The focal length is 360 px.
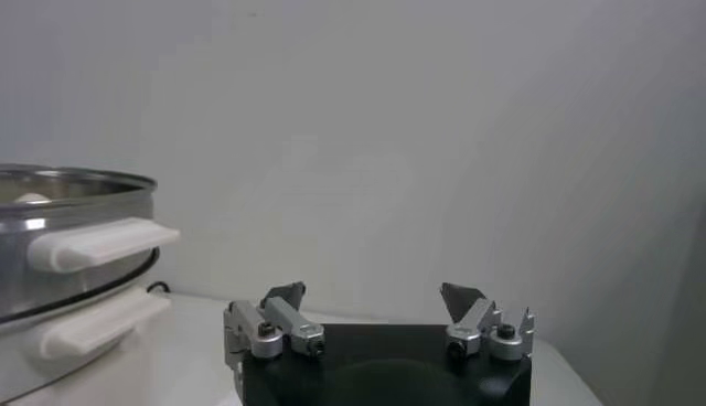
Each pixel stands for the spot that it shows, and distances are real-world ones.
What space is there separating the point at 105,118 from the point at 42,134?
0.120 metres

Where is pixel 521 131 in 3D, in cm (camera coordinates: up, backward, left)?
(10.6, -52.6, -24.0)

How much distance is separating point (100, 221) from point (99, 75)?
45.3 centimetres

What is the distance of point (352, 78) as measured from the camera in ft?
1.779

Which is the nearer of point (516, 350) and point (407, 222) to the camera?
point (516, 350)

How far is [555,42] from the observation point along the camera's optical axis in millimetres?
504

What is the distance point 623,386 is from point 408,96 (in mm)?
565

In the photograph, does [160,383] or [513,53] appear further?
[513,53]

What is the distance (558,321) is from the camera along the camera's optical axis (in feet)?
1.840

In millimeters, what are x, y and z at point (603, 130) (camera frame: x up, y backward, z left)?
(106, -514, -354)

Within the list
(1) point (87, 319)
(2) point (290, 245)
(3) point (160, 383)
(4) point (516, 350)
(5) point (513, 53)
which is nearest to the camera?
(4) point (516, 350)

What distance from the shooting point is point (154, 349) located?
0.455m

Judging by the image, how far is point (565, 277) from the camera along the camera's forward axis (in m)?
0.550

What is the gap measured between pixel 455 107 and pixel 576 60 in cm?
17.8

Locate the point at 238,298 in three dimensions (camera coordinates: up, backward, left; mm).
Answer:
(-159, -609, 200)

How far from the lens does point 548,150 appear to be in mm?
526

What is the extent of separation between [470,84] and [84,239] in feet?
1.614

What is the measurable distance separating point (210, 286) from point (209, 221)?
0.112 metres

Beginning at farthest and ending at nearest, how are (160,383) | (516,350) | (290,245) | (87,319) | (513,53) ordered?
(290,245) → (513,53) → (160,383) → (87,319) → (516,350)

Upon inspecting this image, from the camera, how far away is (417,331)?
16.3cm

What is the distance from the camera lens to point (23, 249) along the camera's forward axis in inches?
8.62

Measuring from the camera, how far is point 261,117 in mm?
566

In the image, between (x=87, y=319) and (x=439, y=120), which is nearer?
(x=87, y=319)
